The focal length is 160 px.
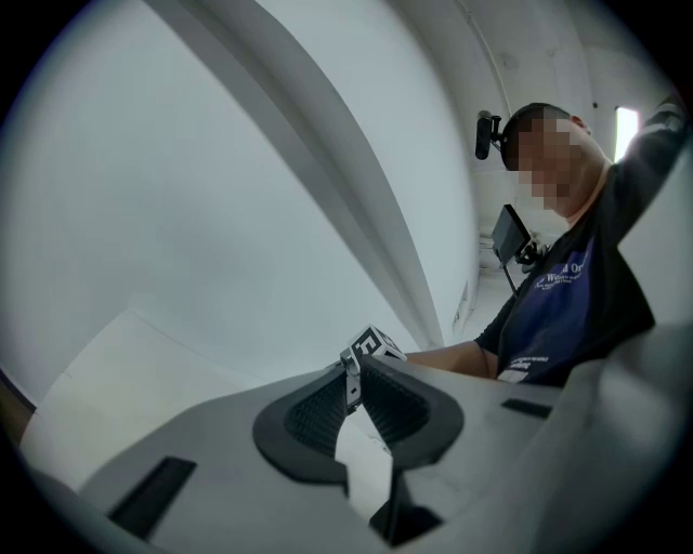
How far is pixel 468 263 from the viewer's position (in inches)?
58.96

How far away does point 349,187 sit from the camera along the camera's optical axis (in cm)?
56.2

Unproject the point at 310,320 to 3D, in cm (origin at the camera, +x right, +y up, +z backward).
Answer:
(-13.9, -15.9, -55.1)

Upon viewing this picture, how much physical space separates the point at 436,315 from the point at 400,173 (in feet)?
2.95

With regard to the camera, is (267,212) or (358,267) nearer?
(267,212)

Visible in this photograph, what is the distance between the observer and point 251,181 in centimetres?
35.5

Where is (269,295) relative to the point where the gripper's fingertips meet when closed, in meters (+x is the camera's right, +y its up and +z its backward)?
(-0.243, -0.006, -0.334)

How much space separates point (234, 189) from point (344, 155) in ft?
1.13

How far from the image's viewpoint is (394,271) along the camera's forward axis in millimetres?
848

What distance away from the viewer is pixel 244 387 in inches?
16.16

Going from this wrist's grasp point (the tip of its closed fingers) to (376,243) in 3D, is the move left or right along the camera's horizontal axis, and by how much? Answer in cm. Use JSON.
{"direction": "right", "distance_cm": 11.0}

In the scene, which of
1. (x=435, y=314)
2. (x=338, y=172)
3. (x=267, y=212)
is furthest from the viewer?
(x=435, y=314)

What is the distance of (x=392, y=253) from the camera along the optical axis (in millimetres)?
759

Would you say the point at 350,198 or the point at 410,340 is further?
the point at 410,340

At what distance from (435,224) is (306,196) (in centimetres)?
62.6

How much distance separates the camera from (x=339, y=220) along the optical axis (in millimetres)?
565

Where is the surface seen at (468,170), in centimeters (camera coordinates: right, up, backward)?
(112.9, 100.5, -119.0)

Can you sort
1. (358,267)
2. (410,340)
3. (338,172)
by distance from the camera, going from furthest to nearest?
(410,340) > (358,267) > (338,172)

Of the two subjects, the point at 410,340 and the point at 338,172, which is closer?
the point at 338,172

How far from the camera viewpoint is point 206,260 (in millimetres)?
321

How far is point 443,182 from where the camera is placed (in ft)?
2.50

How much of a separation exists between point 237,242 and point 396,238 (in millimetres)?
562

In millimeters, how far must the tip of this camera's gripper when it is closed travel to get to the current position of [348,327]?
598

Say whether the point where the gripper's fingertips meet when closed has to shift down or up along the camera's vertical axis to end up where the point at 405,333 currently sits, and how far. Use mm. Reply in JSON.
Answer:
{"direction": "down", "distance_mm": 365}

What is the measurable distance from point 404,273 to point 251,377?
804mm

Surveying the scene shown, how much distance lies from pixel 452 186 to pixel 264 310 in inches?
47.80

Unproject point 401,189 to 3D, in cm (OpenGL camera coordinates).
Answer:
(17.3, 28.9, -49.9)
